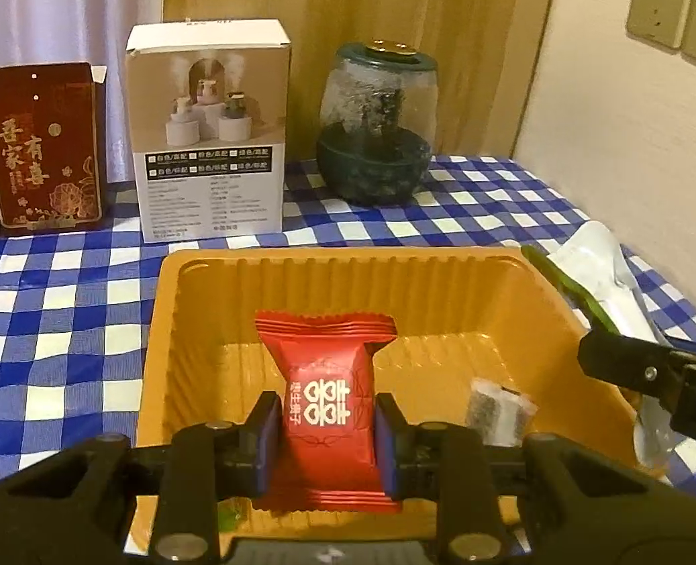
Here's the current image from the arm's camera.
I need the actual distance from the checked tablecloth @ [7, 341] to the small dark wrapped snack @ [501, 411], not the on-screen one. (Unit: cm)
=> 35 centimetres
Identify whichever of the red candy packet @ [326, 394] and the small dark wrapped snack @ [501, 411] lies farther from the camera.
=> The small dark wrapped snack
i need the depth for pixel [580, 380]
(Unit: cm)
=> 29 centimetres
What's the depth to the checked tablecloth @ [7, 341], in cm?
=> 31 centimetres
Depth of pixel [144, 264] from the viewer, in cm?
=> 41 centimetres
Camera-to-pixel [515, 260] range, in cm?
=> 37 centimetres
